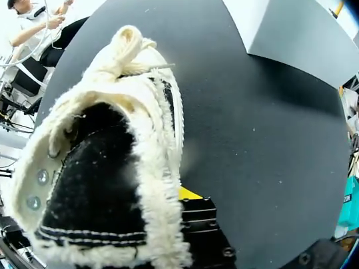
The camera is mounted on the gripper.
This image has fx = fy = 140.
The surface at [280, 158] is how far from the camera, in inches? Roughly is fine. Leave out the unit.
5
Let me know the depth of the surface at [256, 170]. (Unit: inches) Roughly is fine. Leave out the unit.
5
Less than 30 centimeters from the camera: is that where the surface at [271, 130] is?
Yes
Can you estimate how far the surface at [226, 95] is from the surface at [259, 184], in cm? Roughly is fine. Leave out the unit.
11
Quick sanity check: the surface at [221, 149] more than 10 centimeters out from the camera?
Yes
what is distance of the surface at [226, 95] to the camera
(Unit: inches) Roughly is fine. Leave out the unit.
6
